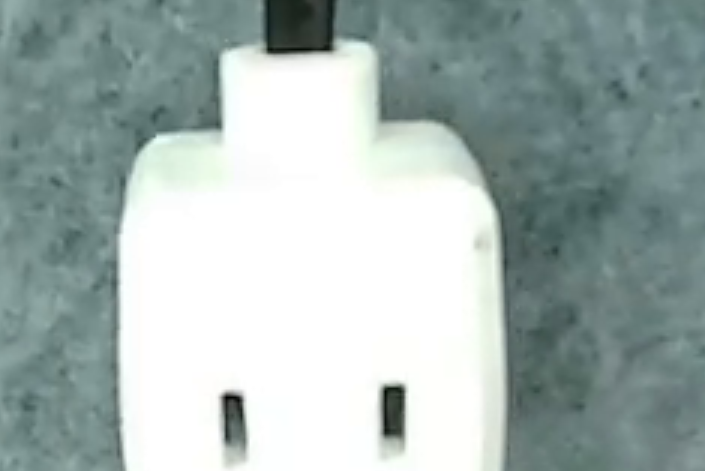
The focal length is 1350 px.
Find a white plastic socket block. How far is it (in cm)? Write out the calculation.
Position in the image: (310, 244)
Endpoints: (120, 390), (504, 378)
Size in the image = sqrt((504 - 120)^2 + (390 - 378)^2) = 384 px
Real size: about 3.1 cm
Distance = focal length * real size / size in the image = 1350 * 3.1 / 384 = 10.9 cm
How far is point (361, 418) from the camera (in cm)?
10.7
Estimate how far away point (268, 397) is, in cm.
10.7
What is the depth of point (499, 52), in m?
0.12
